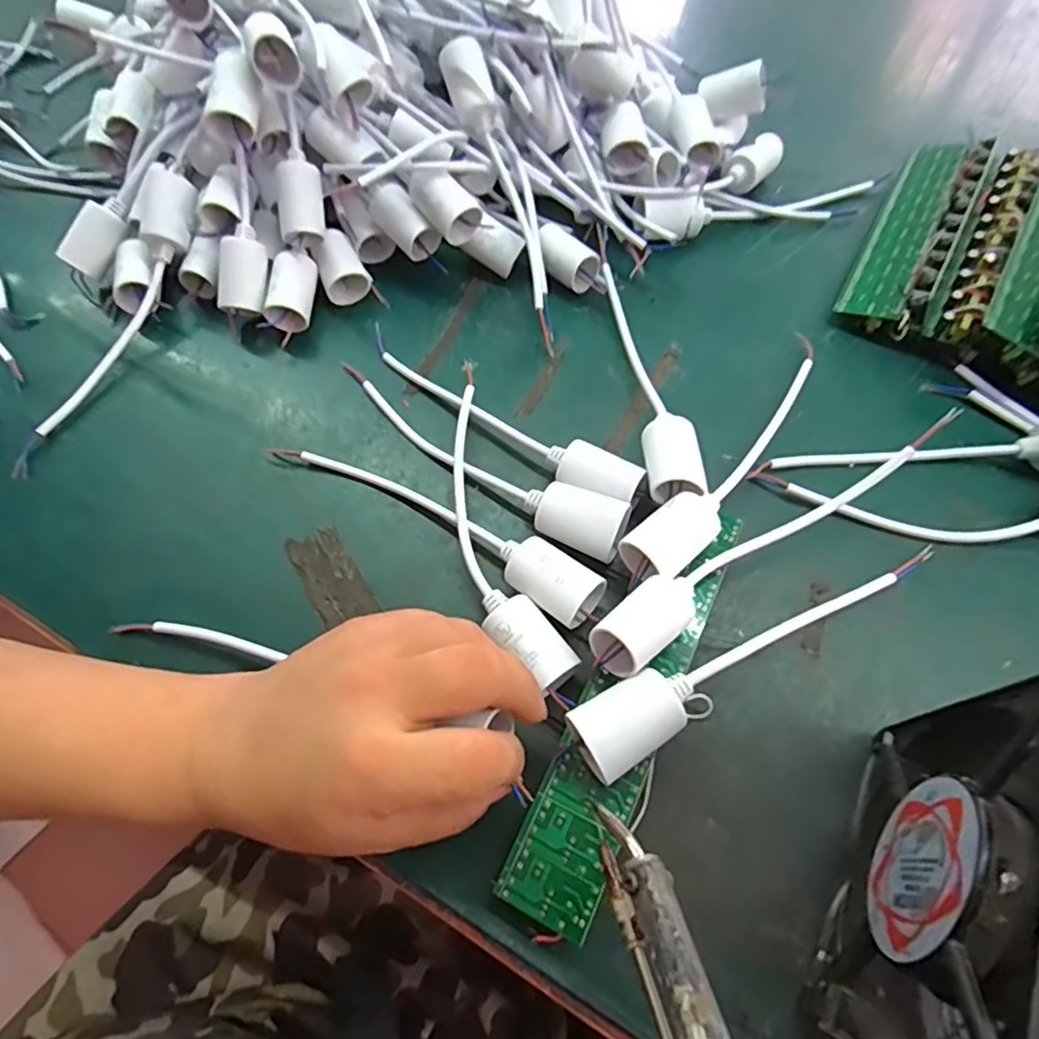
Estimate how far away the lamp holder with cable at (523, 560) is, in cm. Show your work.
Edges: (275, 450), (579, 626)
Physical size ~ 18.6 cm
Size in the image = sqrt((579 - 275)**2 + (626 - 450)**2) = 351 px
Focal length ~ 610 px
Depth = focal length * physical size / size in the image = 610 * 18.6 / 351 = 32.3 cm
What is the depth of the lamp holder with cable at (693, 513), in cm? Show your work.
Edges: (811, 370), (632, 579)
Physical size ~ 15.0 cm
Size in the image = sqrt((811 - 632)**2 + (579 - 370)**2) = 275 px
Depth = focal length * physical size / size in the image = 610 * 15.0 / 275 = 33.3 cm
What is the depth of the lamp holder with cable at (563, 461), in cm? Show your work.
Edges: (379, 354), (641, 493)
Physical size ~ 17.2 cm
Size in the image = sqrt((641 - 379)**2 + (493 - 354)**2) = 297 px
Depth = focal length * physical size / size in the image = 610 * 17.2 / 297 = 35.3 cm
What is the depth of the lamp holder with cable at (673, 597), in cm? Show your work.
Edges: (611, 675), (955, 408)
Physical size ~ 21.3 cm
Size in the image = sqrt((955 - 611)**2 + (675 - 408)**2) = 435 px
Depth = focal length * physical size / size in the image = 610 * 21.3 / 435 = 29.9 cm
